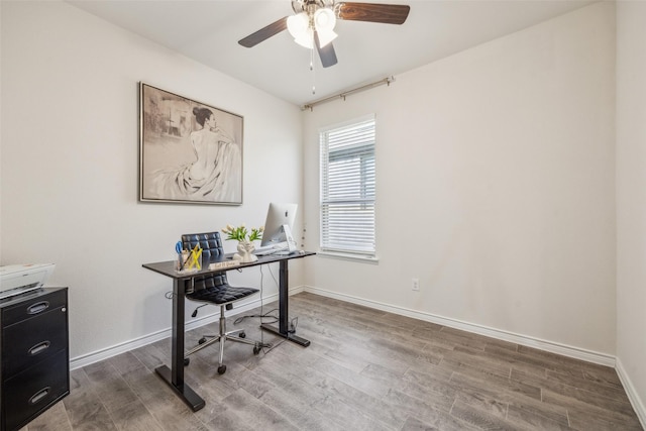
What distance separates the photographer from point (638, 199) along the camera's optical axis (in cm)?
159

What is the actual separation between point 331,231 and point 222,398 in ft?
7.79

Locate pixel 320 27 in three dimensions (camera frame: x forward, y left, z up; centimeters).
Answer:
(168, 2, 119)

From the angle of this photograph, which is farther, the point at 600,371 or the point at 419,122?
the point at 419,122

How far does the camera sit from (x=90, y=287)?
6.81 feet

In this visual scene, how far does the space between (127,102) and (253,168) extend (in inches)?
54.0

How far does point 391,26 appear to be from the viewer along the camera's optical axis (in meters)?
2.26

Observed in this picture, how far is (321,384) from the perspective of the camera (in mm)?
1828

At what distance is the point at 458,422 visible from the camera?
1494 millimetres

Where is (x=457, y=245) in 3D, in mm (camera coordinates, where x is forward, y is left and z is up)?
(2680, -1360, -306)

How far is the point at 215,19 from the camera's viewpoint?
2.19m

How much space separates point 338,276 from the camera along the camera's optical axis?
3.62 m

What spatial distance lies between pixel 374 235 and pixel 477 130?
1.55 meters

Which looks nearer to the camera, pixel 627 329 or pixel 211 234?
pixel 627 329

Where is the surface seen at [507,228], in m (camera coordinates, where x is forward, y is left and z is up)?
(2.42, -1.68, -0.12)

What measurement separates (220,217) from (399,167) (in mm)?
2112

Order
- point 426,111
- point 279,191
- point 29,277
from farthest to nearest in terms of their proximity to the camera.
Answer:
point 279,191 → point 426,111 → point 29,277

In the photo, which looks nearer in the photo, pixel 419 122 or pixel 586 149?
pixel 586 149

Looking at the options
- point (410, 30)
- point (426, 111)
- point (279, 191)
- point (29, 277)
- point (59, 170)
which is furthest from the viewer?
point (279, 191)

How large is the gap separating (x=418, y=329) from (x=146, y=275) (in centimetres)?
265

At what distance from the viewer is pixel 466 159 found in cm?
262

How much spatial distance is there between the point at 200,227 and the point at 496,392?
112 inches

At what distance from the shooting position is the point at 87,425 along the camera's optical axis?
4.79 feet
